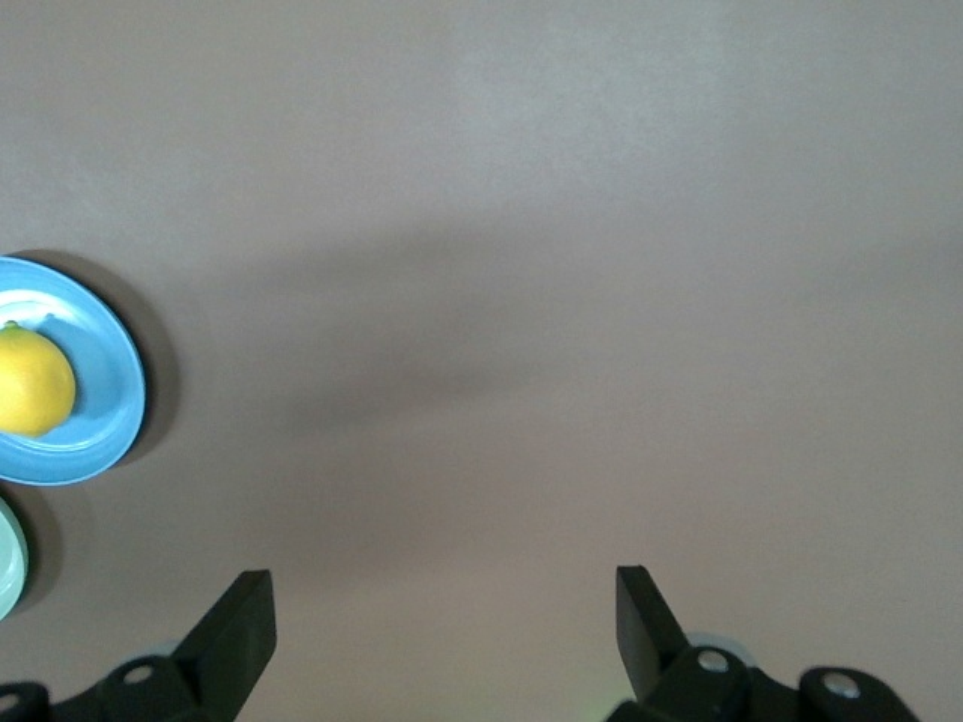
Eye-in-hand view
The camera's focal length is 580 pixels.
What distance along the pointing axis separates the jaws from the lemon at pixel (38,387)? about 11.4 inches
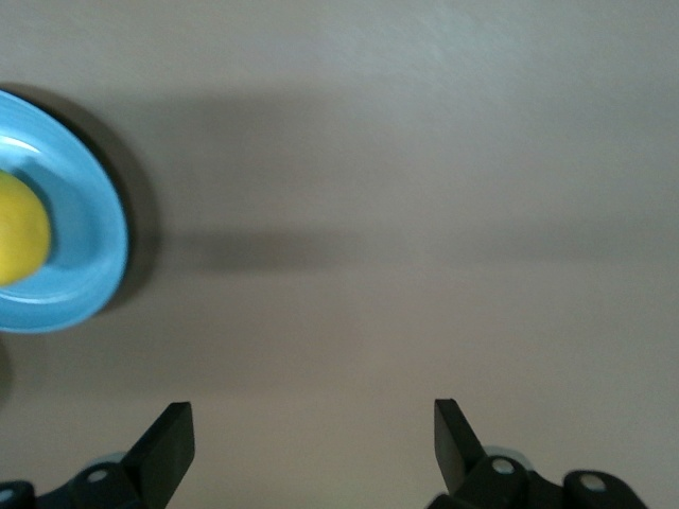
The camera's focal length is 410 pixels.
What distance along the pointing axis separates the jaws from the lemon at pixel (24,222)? about 5.5 inches
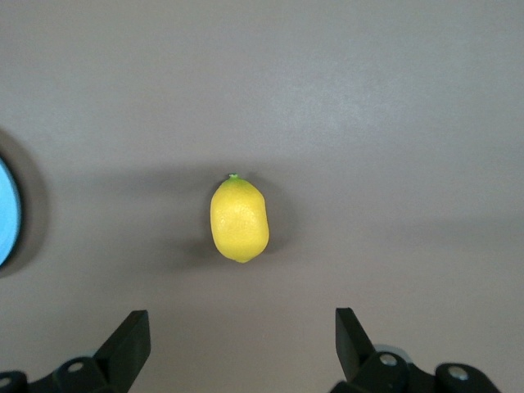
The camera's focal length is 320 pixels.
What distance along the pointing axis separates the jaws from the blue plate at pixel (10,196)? about 7.7 inches
